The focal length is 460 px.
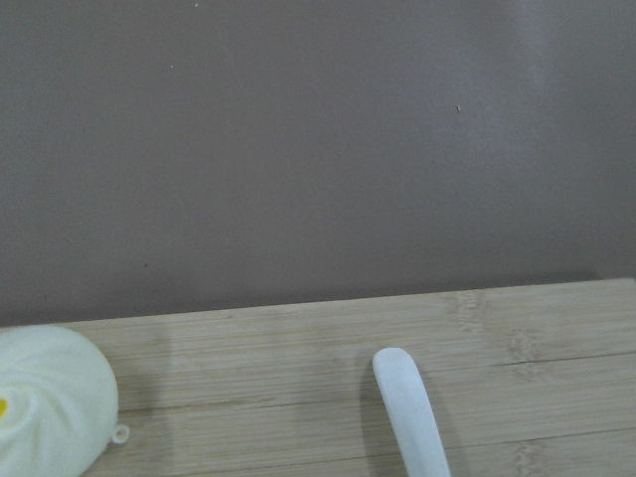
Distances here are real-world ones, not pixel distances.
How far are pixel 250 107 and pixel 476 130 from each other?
0.124 m

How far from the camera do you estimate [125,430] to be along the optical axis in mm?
180

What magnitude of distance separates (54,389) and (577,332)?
0.702ft

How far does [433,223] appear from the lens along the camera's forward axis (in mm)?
236

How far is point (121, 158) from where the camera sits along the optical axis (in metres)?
0.238

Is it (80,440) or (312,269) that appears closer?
(80,440)

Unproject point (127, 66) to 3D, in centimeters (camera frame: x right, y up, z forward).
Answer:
(-10.5, 9.7, 25.4)

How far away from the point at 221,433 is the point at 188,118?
15.8 cm

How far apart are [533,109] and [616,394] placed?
6.02 inches

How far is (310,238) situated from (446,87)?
0.390 feet

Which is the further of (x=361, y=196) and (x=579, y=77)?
(x=579, y=77)

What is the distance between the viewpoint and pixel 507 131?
25.5cm

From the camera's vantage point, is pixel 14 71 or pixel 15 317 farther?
pixel 14 71

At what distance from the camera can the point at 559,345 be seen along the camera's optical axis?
207 mm

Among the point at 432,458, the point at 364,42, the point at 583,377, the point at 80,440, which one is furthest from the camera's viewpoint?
the point at 364,42

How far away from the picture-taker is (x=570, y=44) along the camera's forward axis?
10.83 inches

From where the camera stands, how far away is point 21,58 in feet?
0.826

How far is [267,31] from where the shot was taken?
267 mm

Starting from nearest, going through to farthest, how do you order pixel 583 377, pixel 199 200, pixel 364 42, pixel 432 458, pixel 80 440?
pixel 80 440
pixel 432 458
pixel 583 377
pixel 199 200
pixel 364 42

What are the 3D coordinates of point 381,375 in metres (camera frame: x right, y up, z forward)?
(0.026, -0.056, 0.192)

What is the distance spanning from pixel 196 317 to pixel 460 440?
0.405 feet

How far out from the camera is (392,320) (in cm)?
20.7

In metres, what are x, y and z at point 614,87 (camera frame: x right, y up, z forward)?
(0.172, 0.089, 0.267)
